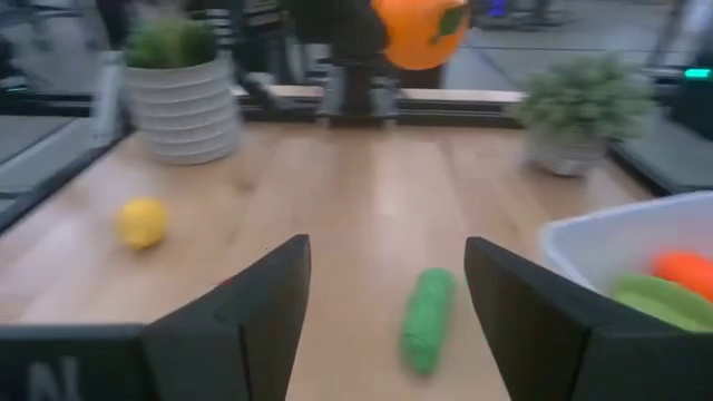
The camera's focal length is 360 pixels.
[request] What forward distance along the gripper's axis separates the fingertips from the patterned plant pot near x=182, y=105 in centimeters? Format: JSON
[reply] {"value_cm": 34.7}
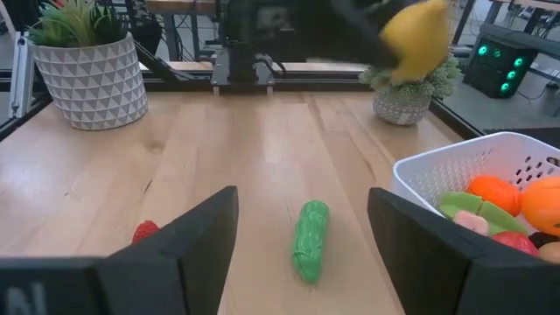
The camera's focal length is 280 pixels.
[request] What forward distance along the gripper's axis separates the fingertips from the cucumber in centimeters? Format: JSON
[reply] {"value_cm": 10.8}
